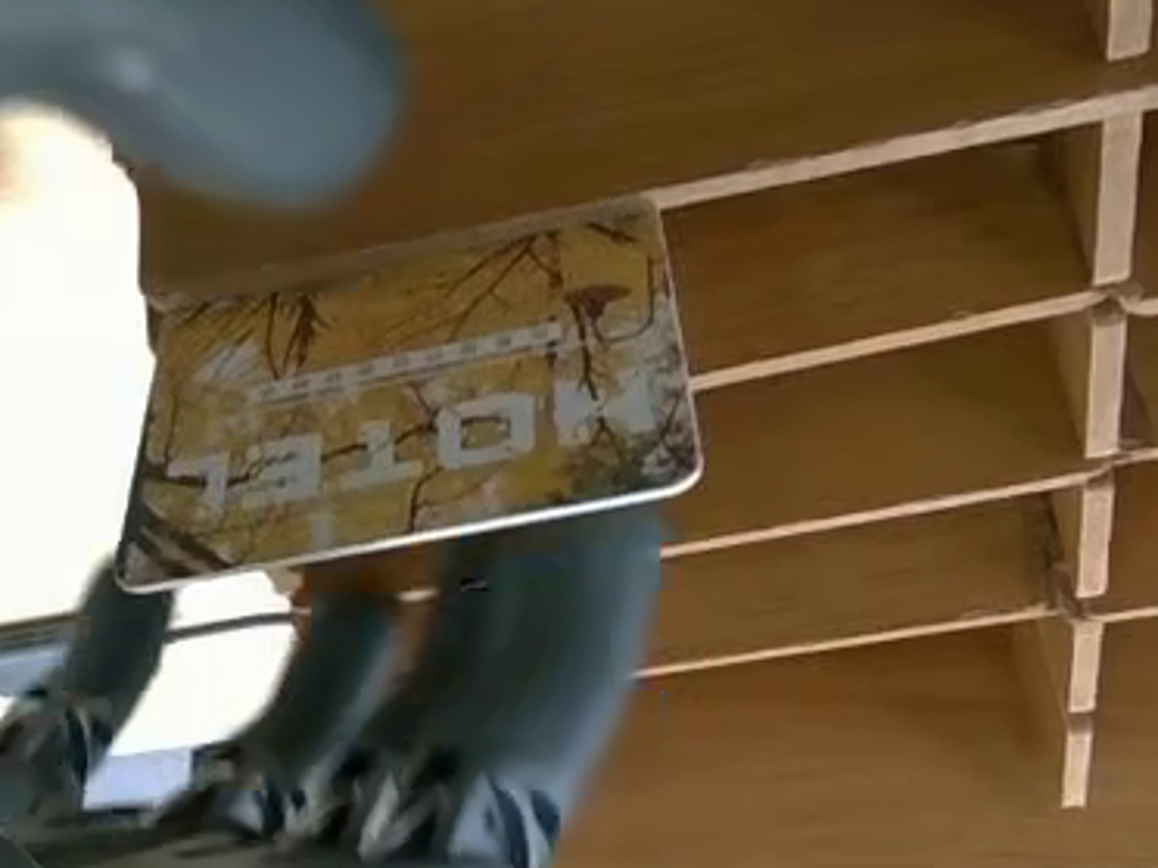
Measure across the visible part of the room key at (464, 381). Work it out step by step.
Real size: about 5.7 cm
Edges: (140, 442), (682, 341)
Apparent size = sqrt((682 - 140)^2 + (442 - 341)^2) = 551 px
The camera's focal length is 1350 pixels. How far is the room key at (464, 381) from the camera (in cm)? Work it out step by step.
Depth = focal length * real size / apparent size = 1350 * 5.7 / 551 = 14.0 cm
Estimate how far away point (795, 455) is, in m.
0.177
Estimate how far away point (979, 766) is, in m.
0.230
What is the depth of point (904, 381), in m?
0.175
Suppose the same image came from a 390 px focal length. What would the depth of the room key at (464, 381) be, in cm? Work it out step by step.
Depth = focal length * real size / apparent size = 390 * 5.7 / 551 = 4.0 cm
